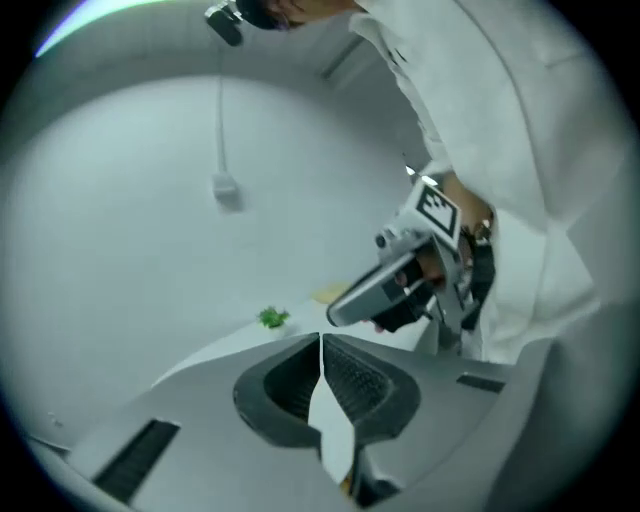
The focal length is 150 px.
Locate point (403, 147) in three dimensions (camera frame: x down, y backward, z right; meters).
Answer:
(-2.233, -2.403, 1.685)

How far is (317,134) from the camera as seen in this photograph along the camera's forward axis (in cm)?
83.8

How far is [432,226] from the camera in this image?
132 millimetres

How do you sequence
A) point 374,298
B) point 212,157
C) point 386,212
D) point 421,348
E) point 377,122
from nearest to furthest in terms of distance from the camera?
point 374,298, point 421,348, point 212,157, point 386,212, point 377,122

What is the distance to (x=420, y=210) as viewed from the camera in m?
0.137

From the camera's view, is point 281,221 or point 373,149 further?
point 373,149

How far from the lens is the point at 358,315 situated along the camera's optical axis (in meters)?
0.143

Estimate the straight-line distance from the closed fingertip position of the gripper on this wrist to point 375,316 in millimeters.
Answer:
82

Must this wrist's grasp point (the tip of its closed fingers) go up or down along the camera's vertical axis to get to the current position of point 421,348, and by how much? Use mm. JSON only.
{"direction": "down", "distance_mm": 135}

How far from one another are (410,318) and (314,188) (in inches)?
31.70

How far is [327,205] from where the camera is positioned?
0.848 metres

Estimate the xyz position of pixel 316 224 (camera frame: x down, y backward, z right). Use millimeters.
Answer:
(-181, -798, -18)

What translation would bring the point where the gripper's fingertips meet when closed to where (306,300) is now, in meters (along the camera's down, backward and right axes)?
(0.160, -0.627, -0.075)

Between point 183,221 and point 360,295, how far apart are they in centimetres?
68.3

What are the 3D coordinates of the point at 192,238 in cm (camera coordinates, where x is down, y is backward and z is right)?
(-7.7, -48.4, -49.7)

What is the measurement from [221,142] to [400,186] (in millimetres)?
1600

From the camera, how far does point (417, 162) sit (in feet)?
10.083

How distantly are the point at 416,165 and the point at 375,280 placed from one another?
4.726 m

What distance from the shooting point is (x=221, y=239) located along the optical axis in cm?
54.7

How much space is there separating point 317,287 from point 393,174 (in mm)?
1399

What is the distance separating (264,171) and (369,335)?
0.796 metres

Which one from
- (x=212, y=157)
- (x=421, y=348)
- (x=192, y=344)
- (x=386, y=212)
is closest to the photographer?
(x=421, y=348)

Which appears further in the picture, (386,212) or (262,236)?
(386,212)

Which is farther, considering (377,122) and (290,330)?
(377,122)

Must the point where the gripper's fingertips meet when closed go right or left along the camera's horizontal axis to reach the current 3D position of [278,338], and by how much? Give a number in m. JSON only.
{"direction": "left", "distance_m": 0.135}

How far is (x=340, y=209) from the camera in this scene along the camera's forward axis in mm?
901

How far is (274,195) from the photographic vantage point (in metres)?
0.677
